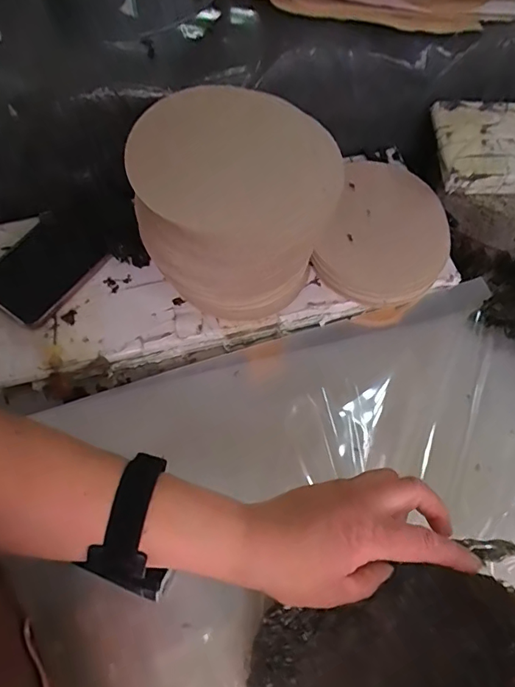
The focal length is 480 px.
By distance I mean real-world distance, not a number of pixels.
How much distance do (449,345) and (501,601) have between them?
8.87 inches

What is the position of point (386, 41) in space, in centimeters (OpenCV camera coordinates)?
(12.1, -28.4, 45.7)

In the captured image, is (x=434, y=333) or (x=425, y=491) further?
(x=434, y=333)

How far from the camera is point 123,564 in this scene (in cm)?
29.4

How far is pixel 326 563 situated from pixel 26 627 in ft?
0.601

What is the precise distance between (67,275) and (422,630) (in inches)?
17.44

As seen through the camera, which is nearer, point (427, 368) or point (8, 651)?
point (8, 651)

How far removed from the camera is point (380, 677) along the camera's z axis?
30.1 cm

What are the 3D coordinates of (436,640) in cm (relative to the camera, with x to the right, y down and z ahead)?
(11.4, 18.9, 30.6)

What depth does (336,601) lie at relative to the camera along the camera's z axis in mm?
292

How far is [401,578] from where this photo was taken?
32.2 centimetres

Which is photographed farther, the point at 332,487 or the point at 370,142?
the point at 370,142

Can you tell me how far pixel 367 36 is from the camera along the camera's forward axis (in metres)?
0.451

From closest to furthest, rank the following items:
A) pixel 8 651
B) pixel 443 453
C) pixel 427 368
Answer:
pixel 8 651, pixel 443 453, pixel 427 368

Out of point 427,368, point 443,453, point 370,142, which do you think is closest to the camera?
point 443,453

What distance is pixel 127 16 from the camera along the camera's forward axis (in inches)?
16.98

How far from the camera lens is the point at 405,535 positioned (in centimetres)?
28.4

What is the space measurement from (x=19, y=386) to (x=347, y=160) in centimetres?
39.9

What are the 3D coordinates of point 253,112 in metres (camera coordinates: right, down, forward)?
(-0.003, -0.199, 0.421)

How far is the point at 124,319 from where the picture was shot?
17.81 inches

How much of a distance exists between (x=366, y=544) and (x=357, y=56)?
42.7 cm

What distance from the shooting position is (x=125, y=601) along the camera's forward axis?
0.412m

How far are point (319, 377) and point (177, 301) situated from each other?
0.500ft
